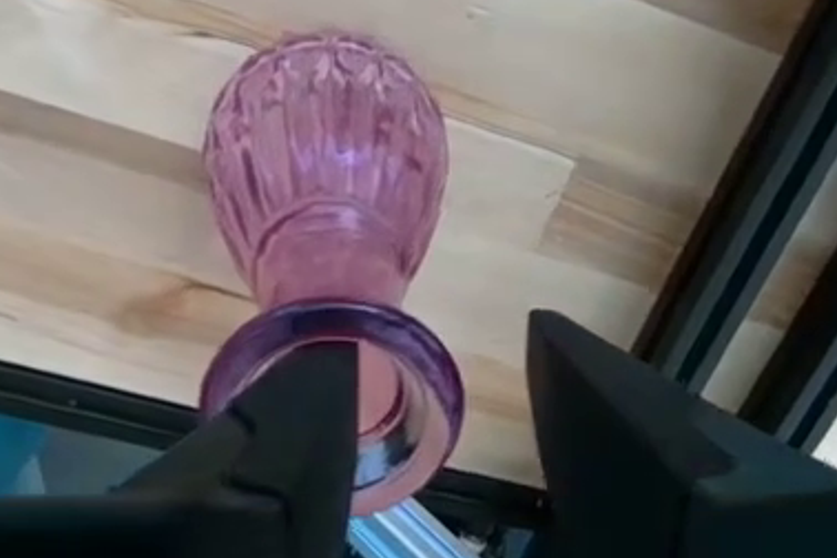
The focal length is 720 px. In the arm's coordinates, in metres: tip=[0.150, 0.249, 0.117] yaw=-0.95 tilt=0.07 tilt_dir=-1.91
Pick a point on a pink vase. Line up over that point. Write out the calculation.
Pink vase: pixel (326, 133)
Spot straight below the gripper: (449, 342)
Gap right in the picture ≈ -0.020 m
Gap up in the picture ≈ 0.013 m
Picture right, in the arm's axes = (cos(yaw), sin(yaw)) = (cos(-0.95), sin(-0.95)) = (0.582, -0.813)
Picture up, in the arm's axes = (-sin(yaw), cos(yaw)) = (0.813, 0.582)
Move = gap right × picture right + gap up × picture up = -0.020 × (0.582, -0.813) + 0.013 × (0.813, 0.582) = (-0.001, 0.024) m
Target = tip + move = (0.150, 0.249) + (-0.001, 0.024) = (0.149, 0.273) m
Length of the move = √((-0.001)² + 0.024²) = 0.024 m
Lined up to begin with (within 0.02 m)? 0.024 ≥ 0.02, so no
